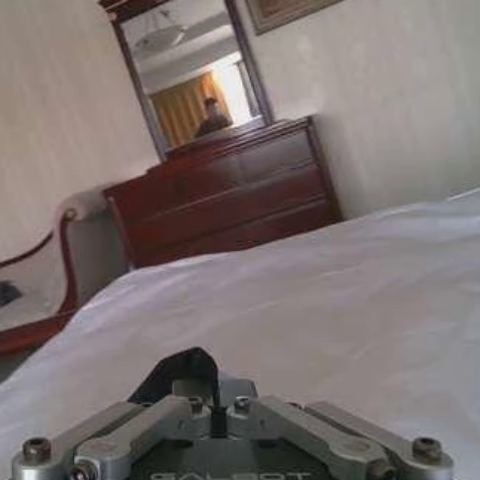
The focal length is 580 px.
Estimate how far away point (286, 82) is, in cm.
309.4
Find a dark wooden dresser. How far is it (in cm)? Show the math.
Position in the image: (234, 190)
Opposite edges: (117, 222), (325, 165)
Size in the image = sqrt((325 - 117)^2 + (222 - 165)^2) = 216 px
Actual size ≈ 109.0 cm
Distance from the camera = focal length * actual size / size in the image = 580 * 109.0 / 216 = 292.7 cm
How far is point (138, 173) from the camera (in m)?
3.434
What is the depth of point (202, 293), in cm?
110.8
